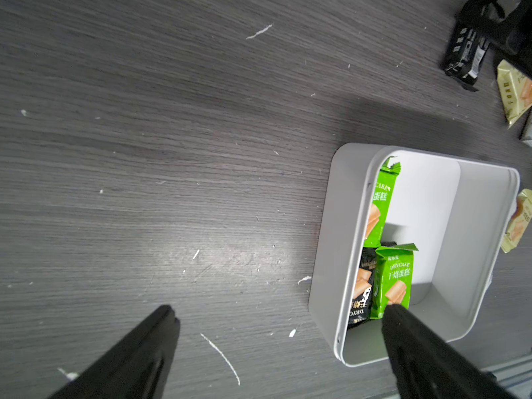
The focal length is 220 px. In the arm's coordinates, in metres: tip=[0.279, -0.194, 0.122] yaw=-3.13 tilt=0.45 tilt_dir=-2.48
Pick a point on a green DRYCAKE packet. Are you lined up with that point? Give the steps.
Green DRYCAKE packet: at (395, 258)
Going straight down, the gripper lands at: (228, 231)
Offset right in the picture ≈ 0.159 m
Offset up in the picture ≈ -0.036 m
Picture right, in the arm's axes = (cos(yaw), sin(yaw)) = (cos(-3.13), sin(-3.13)) = (-1.000, -0.012)
Picture up, in the arm's axes = (-sin(yaw), cos(yaw)) = (0.012, -1.000)
Move = offset right * picture right + offset up * picture up = 0.159 * (-1.000, -0.012) + (-0.036) * (0.012, -1.000) = (-0.159, 0.034) m
Goal = tip + move = (0.279, -0.194) + (-0.159, 0.034) = (0.120, -0.160) m
Length of the move = sqrt((-0.159)^2 + 0.034^2) = 0.163 m
Lined up (within 0.02 m)? 0.163 >= 0.02, so no
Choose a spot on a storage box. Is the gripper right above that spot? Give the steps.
Storage box: at (453, 205)
Going straight down, the gripper lands at: (228, 231)
Offset right in the picture ≈ 0.275 m
Offset up in the picture ≈ -0.002 m
Picture right, in the arm's axes = (cos(yaw), sin(yaw)) = (cos(-3.13), sin(-3.13)) = (-1.000, -0.012)
Picture up, in the arm's axes = (-sin(yaw), cos(yaw)) = (0.012, -1.000)
Move = offset right * picture right + offset up * picture up = 0.275 * (-1.000, -0.012) + (-0.002) * (0.012, -1.000) = (-0.275, -0.001) m
Goal = tip + move = (0.279, -0.194) + (-0.275, -0.001) = (0.004, -0.195) m
Length of the move = sqrt((-0.275)^2 + (-0.001)^2) = 0.275 m
Lined up (within 0.02 m)? 0.275 >= 0.02, so no
